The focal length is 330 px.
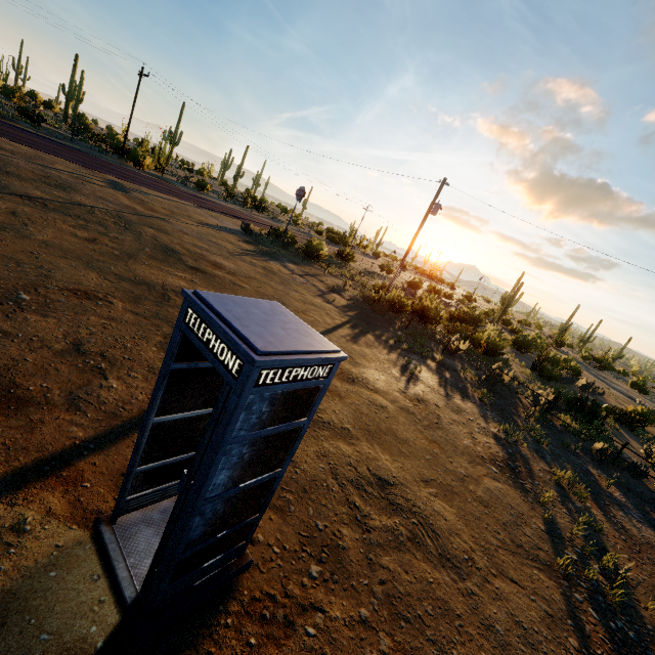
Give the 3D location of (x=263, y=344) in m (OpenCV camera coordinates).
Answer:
(-0.43, 0.11, 2.21)

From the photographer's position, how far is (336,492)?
515cm

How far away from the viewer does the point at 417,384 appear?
11289 mm

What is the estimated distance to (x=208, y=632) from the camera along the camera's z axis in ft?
9.57

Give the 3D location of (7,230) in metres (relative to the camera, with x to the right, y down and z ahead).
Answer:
(-8.20, -2.48, 8.40)

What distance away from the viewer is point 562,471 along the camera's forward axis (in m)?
9.98

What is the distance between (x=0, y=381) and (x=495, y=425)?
1231 centimetres

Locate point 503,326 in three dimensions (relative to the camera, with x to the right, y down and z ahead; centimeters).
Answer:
(2832, -8, 5284)

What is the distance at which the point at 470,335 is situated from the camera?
71.7 feet

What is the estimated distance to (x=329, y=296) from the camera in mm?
17562

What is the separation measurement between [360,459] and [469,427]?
17.4ft

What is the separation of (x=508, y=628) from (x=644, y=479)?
1331 centimetres

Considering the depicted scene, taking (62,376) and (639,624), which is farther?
(639,624)

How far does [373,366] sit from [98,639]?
29.7 ft

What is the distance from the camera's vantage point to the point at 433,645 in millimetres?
3670

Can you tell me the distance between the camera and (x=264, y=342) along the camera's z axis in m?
2.24

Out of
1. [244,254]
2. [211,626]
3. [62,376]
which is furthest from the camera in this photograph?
[244,254]

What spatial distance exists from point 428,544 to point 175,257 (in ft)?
38.3

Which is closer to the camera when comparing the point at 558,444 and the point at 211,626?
the point at 211,626

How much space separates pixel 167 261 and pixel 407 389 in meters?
9.28

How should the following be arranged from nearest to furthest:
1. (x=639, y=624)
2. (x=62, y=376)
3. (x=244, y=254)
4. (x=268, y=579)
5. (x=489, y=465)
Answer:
(x=268, y=579) → (x=62, y=376) → (x=639, y=624) → (x=489, y=465) → (x=244, y=254)

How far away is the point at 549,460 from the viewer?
1030cm

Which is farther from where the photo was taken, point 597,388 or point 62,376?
point 597,388
